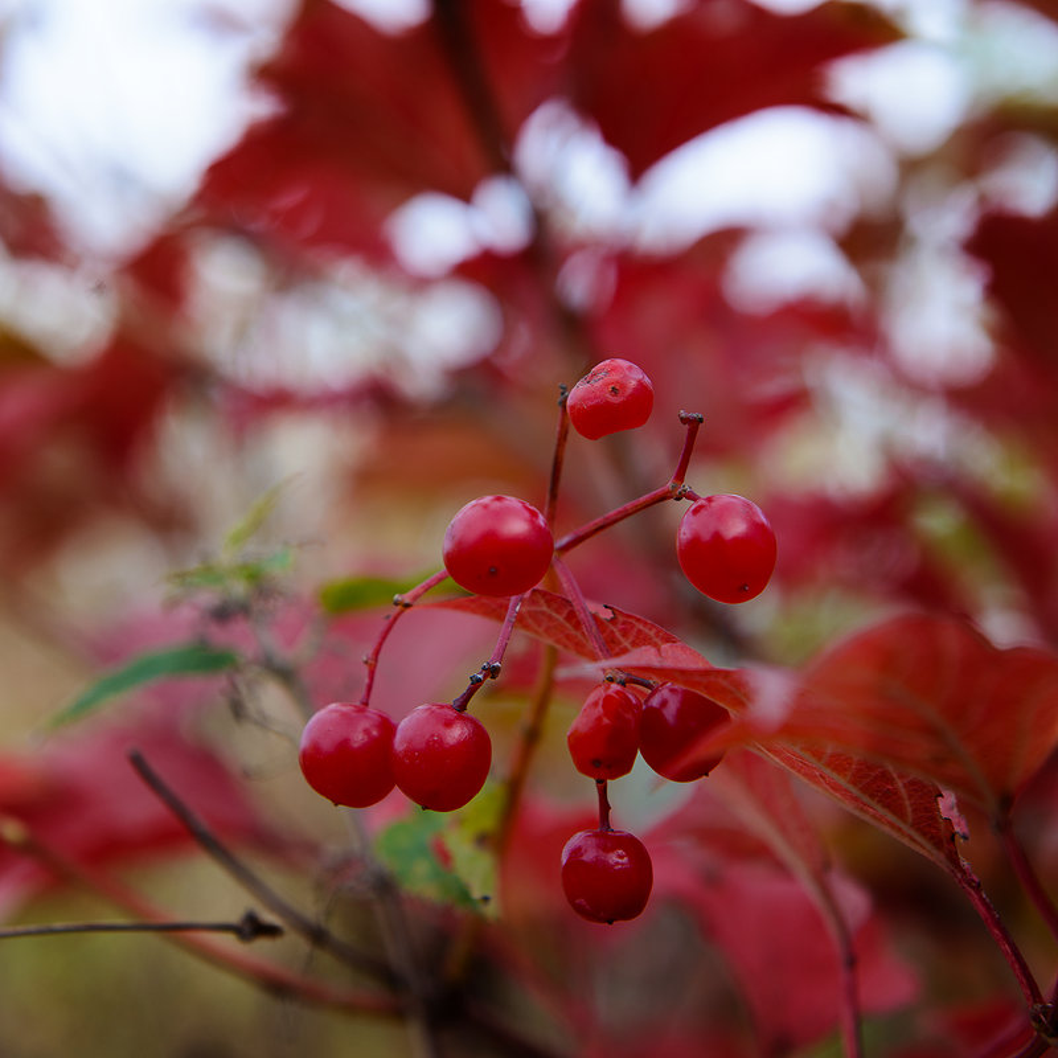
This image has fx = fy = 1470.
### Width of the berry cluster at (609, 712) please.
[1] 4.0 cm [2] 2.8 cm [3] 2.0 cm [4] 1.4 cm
1

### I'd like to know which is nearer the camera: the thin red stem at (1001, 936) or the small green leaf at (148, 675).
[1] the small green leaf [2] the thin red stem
2

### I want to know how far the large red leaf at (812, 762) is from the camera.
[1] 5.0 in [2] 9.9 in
1

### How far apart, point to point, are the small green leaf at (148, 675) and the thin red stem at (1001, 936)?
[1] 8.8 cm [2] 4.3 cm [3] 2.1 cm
1

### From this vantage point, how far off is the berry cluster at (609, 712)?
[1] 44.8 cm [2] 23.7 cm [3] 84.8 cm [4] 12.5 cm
4

